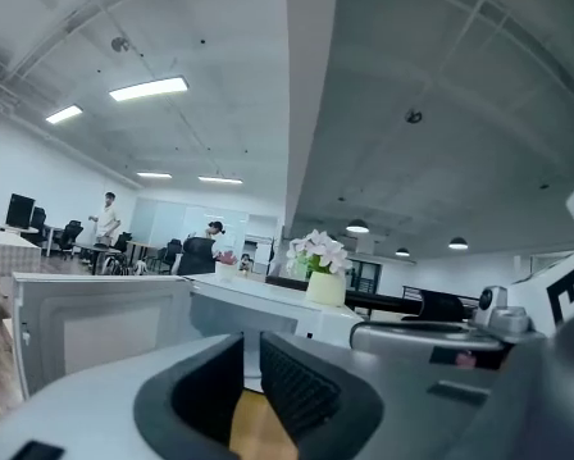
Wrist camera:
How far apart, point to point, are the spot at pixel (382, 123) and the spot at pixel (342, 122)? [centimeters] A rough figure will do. ~48 centimeters
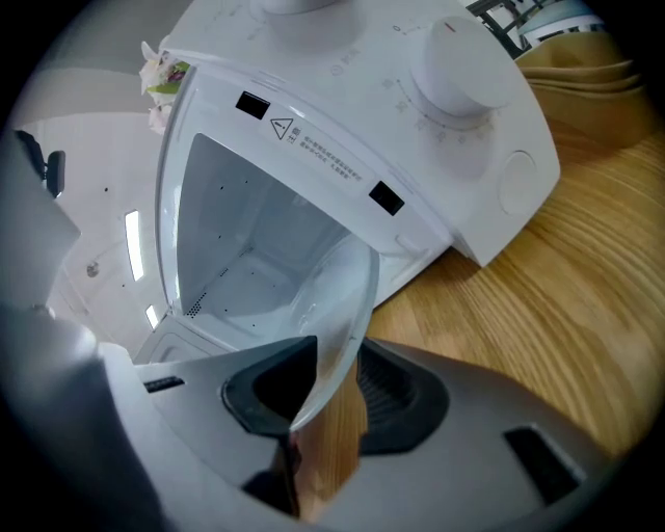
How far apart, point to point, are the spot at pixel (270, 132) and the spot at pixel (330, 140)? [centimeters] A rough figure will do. ~4 centimeters
